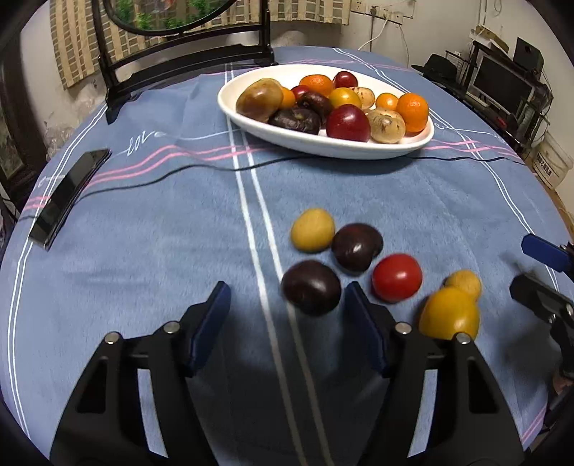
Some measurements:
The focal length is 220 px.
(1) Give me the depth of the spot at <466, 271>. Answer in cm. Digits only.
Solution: 10.8
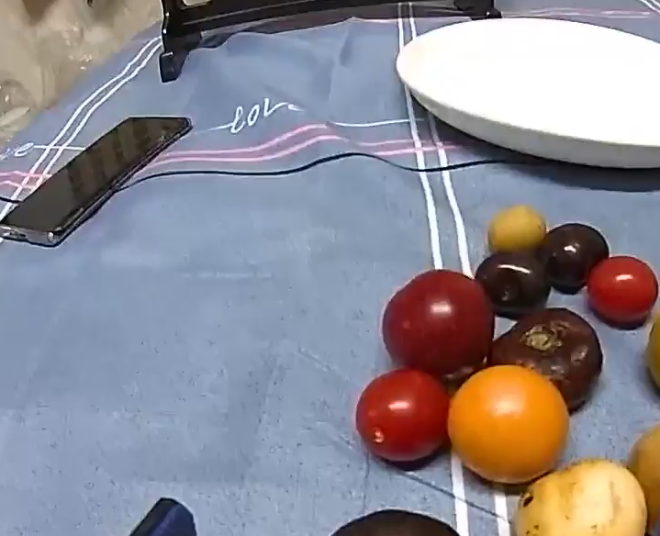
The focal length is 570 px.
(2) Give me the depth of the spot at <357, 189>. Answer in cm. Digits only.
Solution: 31.6
